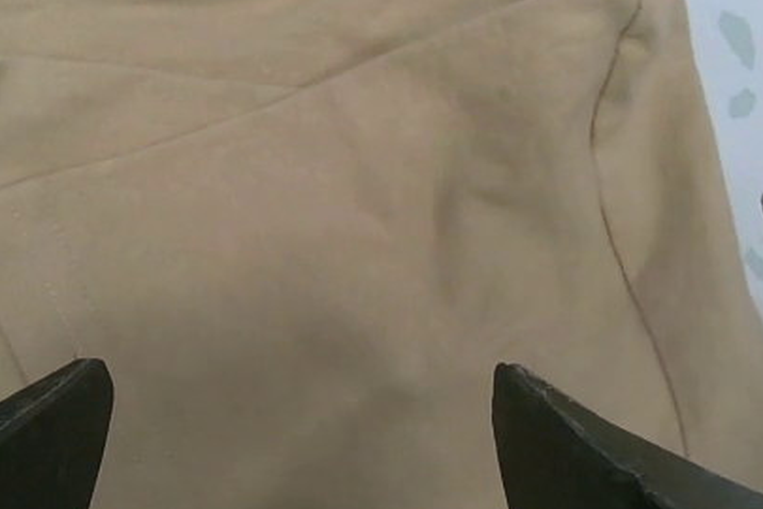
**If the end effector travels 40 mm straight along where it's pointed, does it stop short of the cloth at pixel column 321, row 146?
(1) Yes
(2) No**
(1)

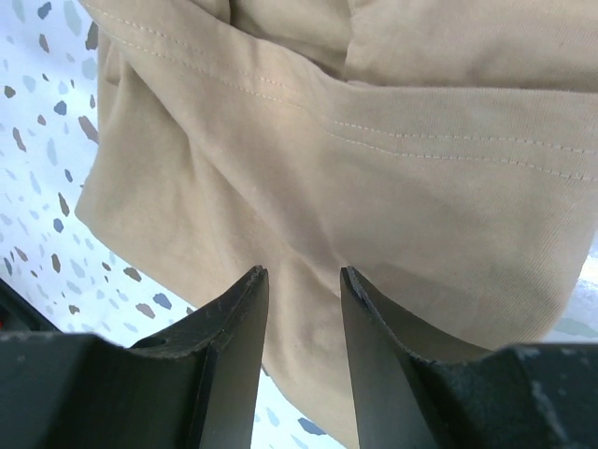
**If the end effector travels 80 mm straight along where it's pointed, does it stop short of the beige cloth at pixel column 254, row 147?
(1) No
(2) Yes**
(1)

